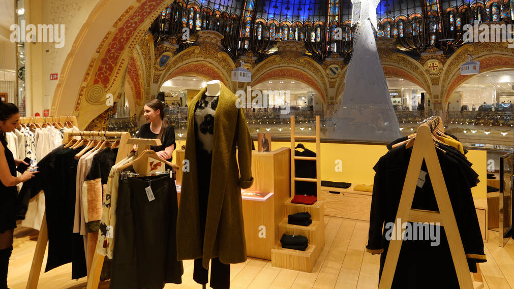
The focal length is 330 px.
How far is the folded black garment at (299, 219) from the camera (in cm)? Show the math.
Edge pixels: (287, 219), (312, 219)
True size ~ 29.1 cm
Size in the image = 312 - 287 = 25 px
Distance from the camera = focal length * true size / size in the image = 330 * 29.1 / 25 = 384.1 cm
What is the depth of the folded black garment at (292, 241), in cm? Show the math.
Edge pixels: (280, 240), (308, 244)
True size ~ 31.7 cm
Size in the image = sqrt((308 - 280)**2 + (244 - 240)**2) = 28 px
Distance from the camera = focal length * true size / size in the image = 330 * 31.7 / 28 = 373.6 cm
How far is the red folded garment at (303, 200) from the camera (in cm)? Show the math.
Edge pixels: (291, 198), (317, 200)
True size ~ 32.1 cm
Size in the image = sqrt((317 - 291)**2 + (200 - 198)**2) = 26 px
Distance from the camera = focal length * true size / size in the image = 330 * 32.1 / 26 = 407.4 cm
